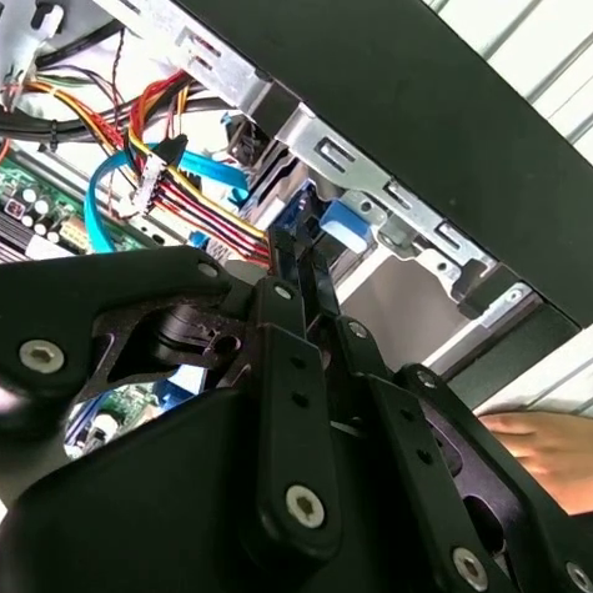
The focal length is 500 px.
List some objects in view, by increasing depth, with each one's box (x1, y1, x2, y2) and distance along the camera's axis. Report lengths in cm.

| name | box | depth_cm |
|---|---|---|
| black cable | [35, 20, 124, 70] | 27.0 |
| green motherboard | [101, 383, 157, 433] | 40.4 |

